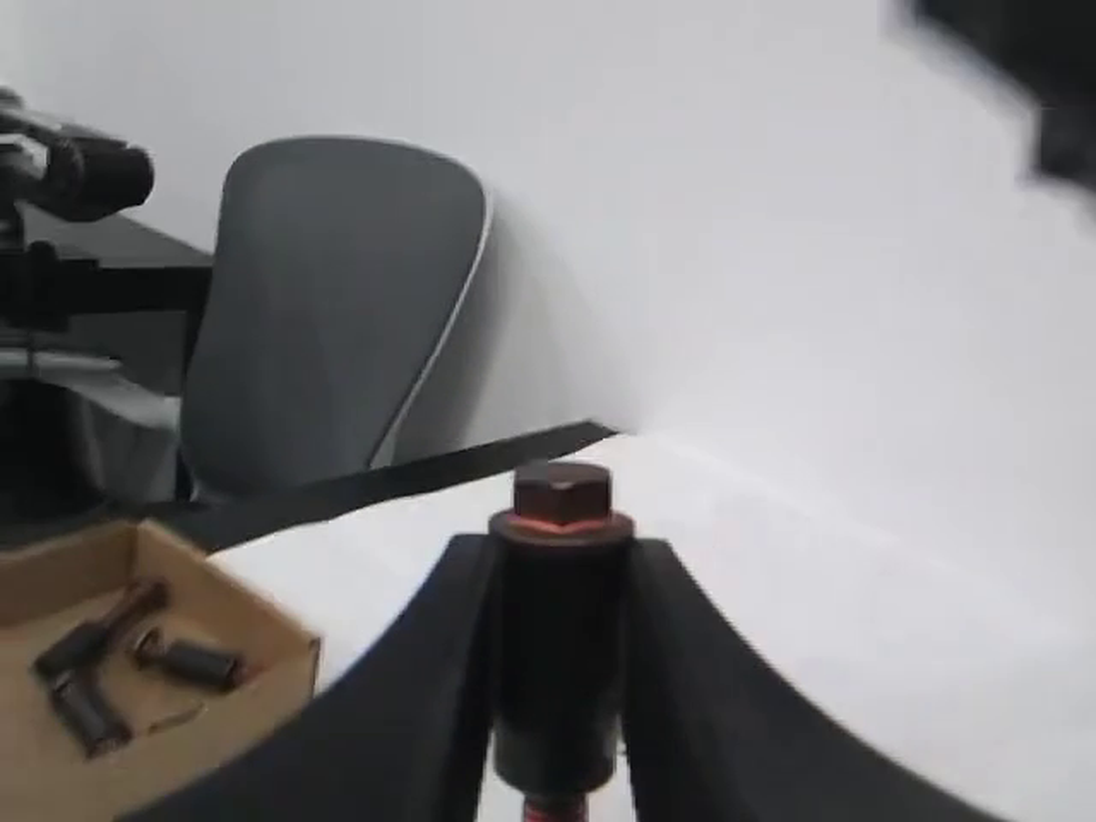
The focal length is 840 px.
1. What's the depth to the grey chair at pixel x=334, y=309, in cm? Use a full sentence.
The grey chair at pixel x=334, y=309 appears at a camera distance of 100.2 centimeters.
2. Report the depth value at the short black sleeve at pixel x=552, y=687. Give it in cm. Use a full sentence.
In this image, the depth of the short black sleeve at pixel x=552, y=687 is roughly 10.7 centimeters.
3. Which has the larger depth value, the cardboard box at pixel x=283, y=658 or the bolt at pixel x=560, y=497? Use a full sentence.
Of the pair the cardboard box at pixel x=283, y=658 and the bolt at pixel x=560, y=497, the one farther out is the cardboard box.
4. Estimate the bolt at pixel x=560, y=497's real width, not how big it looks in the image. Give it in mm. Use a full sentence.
In reality, the bolt at pixel x=560, y=497 is 13 millimeters wide.
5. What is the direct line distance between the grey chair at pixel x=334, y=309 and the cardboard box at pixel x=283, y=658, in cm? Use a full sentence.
The distance separating the grey chair at pixel x=334, y=309 and the cardboard box at pixel x=283, y=658 is roughly 63.2 centimeters.
